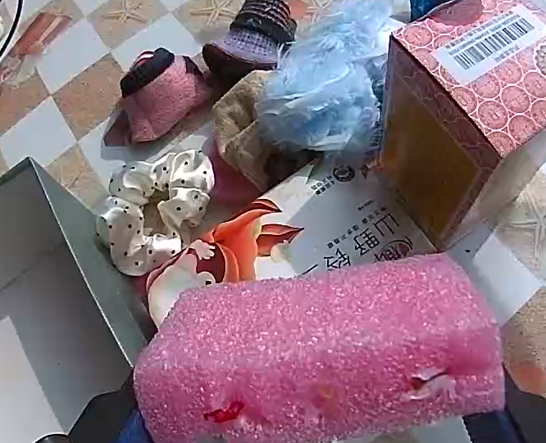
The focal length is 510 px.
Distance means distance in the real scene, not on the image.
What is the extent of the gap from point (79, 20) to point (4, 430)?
37.3 centimetres

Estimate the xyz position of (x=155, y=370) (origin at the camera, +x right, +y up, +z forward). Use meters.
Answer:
(-0.022, -0.028, 0.089)

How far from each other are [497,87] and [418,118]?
47 mm

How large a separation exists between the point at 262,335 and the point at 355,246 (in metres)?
0.18

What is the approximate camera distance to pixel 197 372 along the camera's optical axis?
0.289ft

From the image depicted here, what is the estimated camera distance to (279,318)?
0.10 metres

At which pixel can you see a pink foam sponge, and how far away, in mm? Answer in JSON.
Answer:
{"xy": [323, 353], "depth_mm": 86}

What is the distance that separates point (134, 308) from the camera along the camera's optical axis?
29.0 cm

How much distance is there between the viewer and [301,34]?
40.1cm

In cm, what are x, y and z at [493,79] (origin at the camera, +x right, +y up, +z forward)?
(9.5, 6.2, 19.8)

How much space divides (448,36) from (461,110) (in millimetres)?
40

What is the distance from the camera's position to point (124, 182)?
1.071 ft

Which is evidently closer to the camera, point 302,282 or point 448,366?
point 448,366

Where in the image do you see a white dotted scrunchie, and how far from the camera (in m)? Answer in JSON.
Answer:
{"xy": [155, 210], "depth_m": 0.343}

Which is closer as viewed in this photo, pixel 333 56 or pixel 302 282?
pixel 302 282

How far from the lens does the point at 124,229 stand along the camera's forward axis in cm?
30.7

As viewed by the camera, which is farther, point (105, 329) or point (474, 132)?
point (105, 329)

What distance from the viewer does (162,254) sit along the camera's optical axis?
32.6cm

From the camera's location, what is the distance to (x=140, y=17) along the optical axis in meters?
0.43
